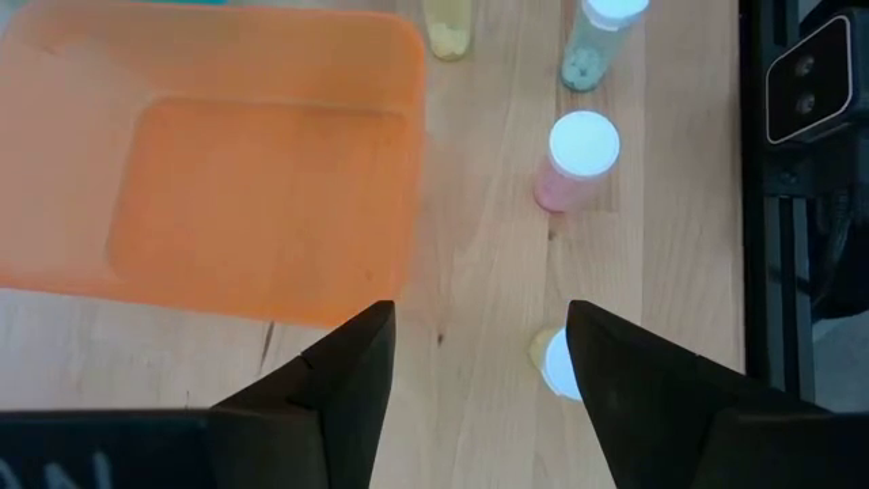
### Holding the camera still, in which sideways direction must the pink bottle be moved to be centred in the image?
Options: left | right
left

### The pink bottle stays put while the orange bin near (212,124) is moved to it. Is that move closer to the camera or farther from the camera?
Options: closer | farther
closer

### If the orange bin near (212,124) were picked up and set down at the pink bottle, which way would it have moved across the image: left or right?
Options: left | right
right

